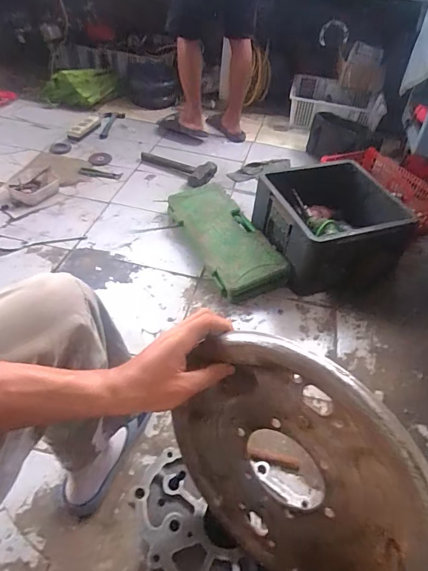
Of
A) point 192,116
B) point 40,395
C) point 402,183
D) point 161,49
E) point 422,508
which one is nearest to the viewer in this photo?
point 422,508

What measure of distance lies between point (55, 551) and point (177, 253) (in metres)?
0.79

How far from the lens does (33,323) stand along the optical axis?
1.485ft

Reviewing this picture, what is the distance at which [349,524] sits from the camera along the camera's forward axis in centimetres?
41.7

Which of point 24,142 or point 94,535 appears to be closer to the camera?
point 94,535

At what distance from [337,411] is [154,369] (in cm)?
17.5

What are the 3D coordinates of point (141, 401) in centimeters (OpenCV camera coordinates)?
(-6.9, 10.9, 40.9)

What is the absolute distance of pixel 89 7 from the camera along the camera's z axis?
226.2 cm

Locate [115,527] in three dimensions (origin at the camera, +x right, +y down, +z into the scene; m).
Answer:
(-0.171, 0.419, 0.776)

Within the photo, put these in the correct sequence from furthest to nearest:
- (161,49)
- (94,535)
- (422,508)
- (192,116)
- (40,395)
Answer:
(161,49) → (192,116) → (94,535) → (40,395) → (422,508)

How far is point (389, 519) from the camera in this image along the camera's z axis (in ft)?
1.24

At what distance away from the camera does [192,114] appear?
195.7cm

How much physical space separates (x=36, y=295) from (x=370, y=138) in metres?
1.64

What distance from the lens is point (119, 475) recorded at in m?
0.83

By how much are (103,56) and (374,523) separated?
84.01 inches

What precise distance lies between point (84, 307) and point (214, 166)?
1261mm

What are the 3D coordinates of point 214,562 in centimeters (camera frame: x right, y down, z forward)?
(0.1, 32.7, 52.8)

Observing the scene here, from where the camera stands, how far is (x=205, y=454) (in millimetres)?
527

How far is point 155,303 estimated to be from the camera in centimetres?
115.4

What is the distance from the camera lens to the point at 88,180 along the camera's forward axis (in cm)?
152.7

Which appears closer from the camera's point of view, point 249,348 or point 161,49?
point 249,348

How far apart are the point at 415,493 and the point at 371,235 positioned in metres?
0.88

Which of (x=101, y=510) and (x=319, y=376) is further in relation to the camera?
(x=101, y=510)
